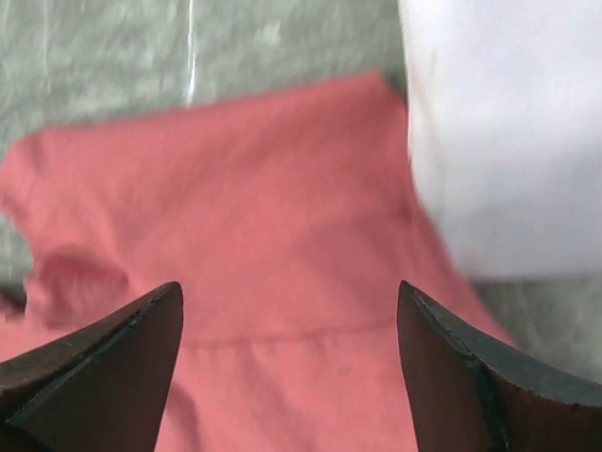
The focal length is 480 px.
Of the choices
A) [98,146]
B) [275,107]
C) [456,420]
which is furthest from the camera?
[98,146]

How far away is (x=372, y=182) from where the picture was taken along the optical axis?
0.190m

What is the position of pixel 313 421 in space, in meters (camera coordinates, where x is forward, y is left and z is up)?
(0.226, -0.006, -0.092)

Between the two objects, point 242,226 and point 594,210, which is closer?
point 594,210

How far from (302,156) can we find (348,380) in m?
0.101

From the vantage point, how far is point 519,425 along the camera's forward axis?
62 millimetres

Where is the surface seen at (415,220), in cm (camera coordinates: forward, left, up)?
(18.4, -4.4, 0.2)

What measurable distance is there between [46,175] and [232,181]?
3.39 inches

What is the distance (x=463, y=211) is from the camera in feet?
0.510

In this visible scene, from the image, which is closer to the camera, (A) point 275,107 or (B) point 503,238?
(B) point 503,238

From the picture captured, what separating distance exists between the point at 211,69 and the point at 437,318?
0.143 m

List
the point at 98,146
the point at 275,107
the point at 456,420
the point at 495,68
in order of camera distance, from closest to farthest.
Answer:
the point at 456,420, the point at 495,68, the point at 275,107, the point at 98,146

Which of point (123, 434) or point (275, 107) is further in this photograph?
point (275, 107)

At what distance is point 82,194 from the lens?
0.217 metres

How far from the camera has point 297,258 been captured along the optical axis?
208 millimetres

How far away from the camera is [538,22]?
14.0 centimetres

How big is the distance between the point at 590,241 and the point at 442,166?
50 millimetres

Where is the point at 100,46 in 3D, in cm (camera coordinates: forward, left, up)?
(21.5, 8.9, 8.0)

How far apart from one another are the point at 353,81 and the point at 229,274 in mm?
101

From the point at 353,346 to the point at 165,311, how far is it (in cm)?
10.3

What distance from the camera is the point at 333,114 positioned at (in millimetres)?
184

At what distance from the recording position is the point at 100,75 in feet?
0.716

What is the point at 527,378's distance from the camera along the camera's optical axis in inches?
2.97
